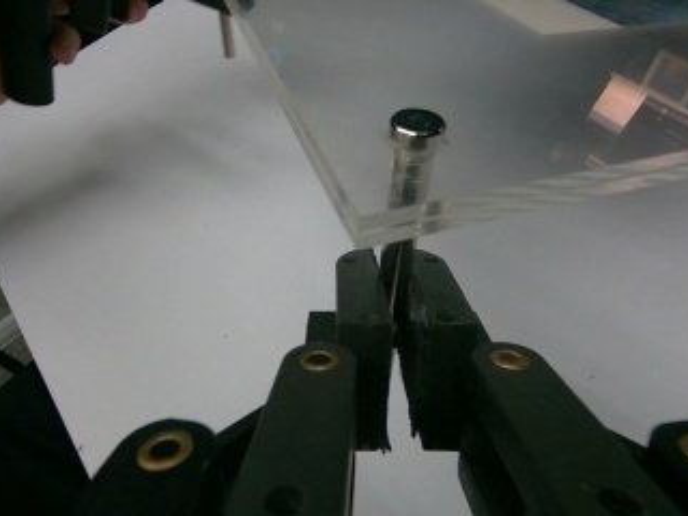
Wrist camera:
For this image, is the camera closer to pixel x=637, y=297 or not, when compared with pixel x=142, y=127? Yes or no?
Yes.
Is pixel x=323, y=297 located more distant from the camera compared to pixel x=218, y=252? Yes or no?
No.
Distance, pixel x=155, y=162 to pixel x=224, y=373? Report lengths in millimeters. No need to be exact.
173
Pixel x=224, y=373 is less than 360 millimetres from camera, true? Yes or no?
Yes.
